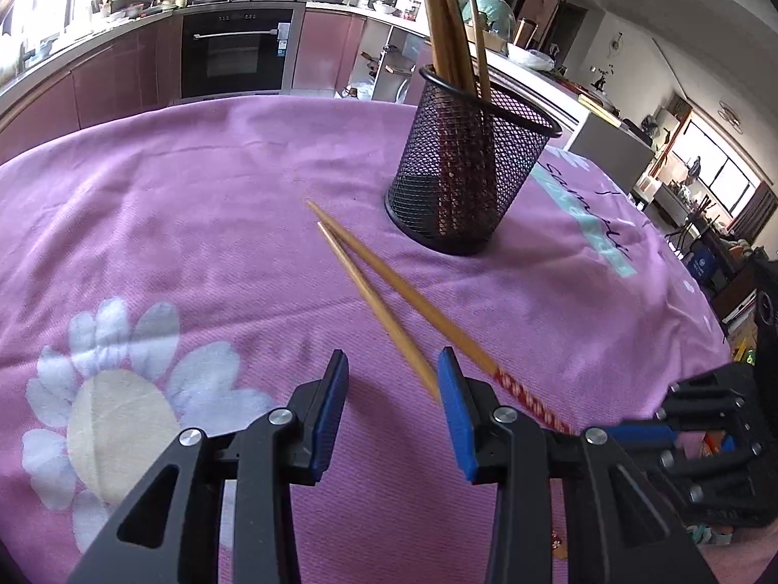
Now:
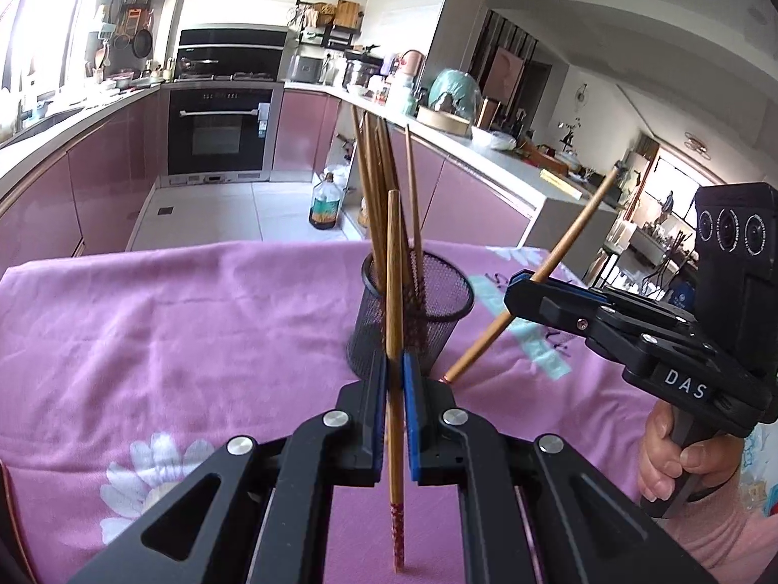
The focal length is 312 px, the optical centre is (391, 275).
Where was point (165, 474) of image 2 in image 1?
[105, 358]
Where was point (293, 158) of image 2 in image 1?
[314, 78]
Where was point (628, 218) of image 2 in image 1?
[653, 174]
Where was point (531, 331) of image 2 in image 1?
[593, 222]
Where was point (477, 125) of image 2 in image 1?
[514, 42]
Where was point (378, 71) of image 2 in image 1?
out of view
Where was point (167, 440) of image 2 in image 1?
[118, 306]
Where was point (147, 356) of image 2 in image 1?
[120, 208]
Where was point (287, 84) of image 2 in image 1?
[309, 4]
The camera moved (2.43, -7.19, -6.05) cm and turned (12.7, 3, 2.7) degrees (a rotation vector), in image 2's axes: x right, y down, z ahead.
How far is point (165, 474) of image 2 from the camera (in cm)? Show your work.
In image 1: (105, 358)
Lens distortion: too large to triangulate
Depth ~ 13.1 cm
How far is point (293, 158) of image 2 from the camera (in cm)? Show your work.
In image 1: (314, 78)
Lens distortion: too large to triangulate
Depth ~ 217.3 cm
